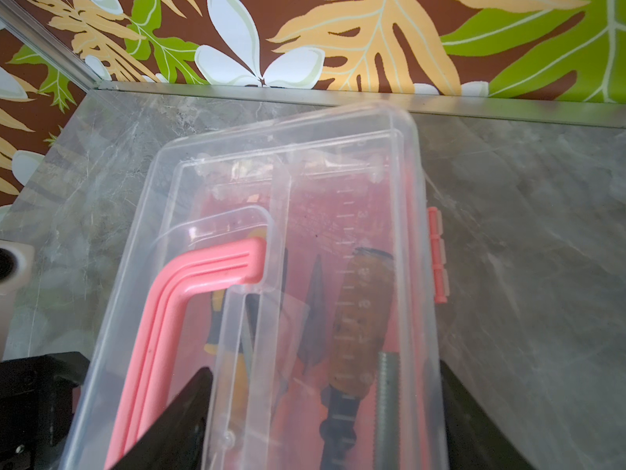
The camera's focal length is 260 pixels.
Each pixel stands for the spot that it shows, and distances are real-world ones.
Tell me the distance between pixel (72, 289) and pixel (553, 328).

about 50.1 cm

Find the distance between pixel (612, 306) and the camera.

about 16.3 cm

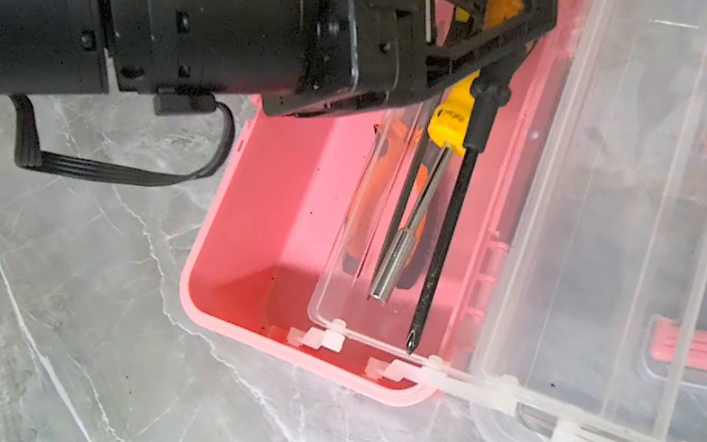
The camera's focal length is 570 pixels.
Tell me the distance between pixel (312, 34) and pixel (217, 30).

about 2.8 cm

Find the distance between pixel (312, 34) and the camera.

about 17.7 cm

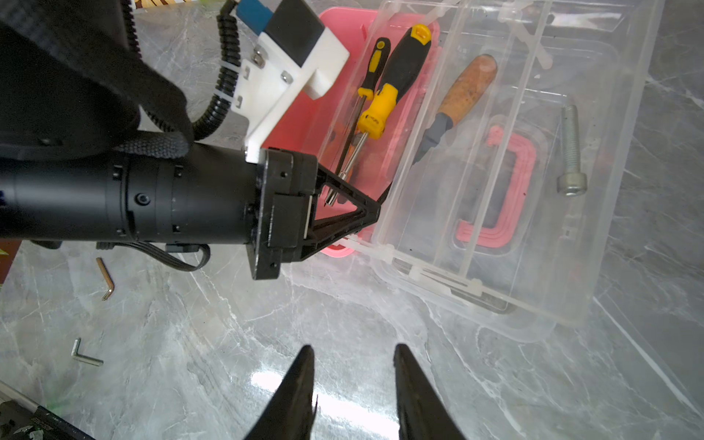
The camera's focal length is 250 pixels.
Tell me the distance between pixel (457, 400) and pixel (278, 230).

about 24.8 cm

Find the distance between pixel (637, 382) and the camera.

about 21.7 cm

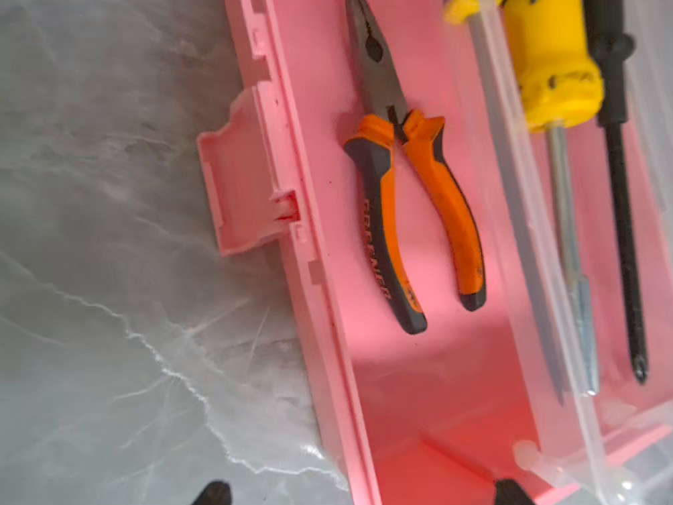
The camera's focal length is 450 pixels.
Tell me the distance between pixel (297, 355) and pixel (154, 281).

about 6.6 cm

Find the distance between pixel (27, 392) and the camera.

about 16.4 cm

